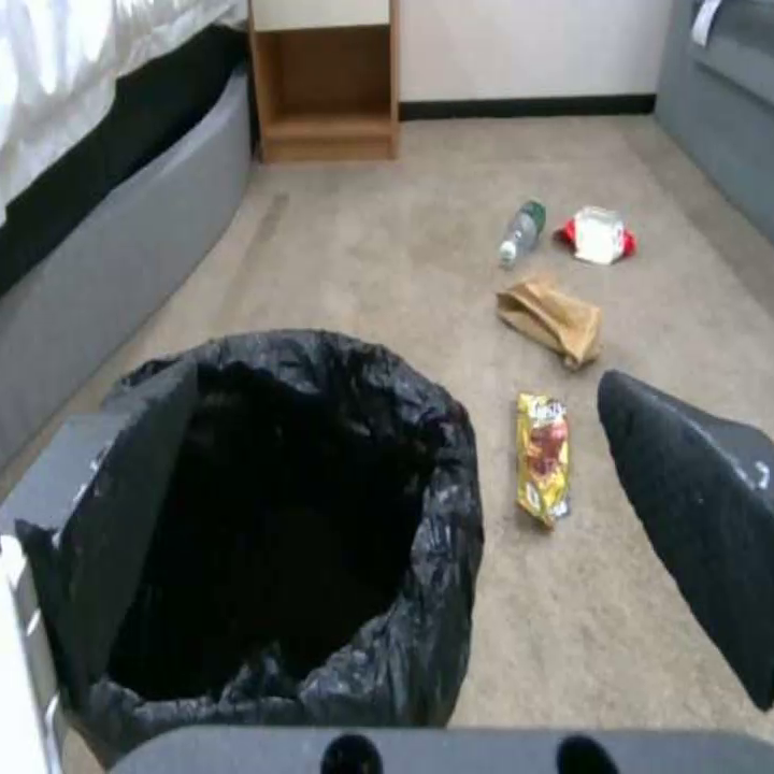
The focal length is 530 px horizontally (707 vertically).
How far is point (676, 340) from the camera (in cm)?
87.3
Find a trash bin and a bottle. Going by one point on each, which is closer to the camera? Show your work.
Trash bin: pixel (261, 560), depth ≈ 47.1 cm
Bottle: pixel (527, 227), depth ≈ 107.5 cm
Compare the depths: 47.1 < 107.5
Answer: trash bin
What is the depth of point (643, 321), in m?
0.916
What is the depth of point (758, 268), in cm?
102.1
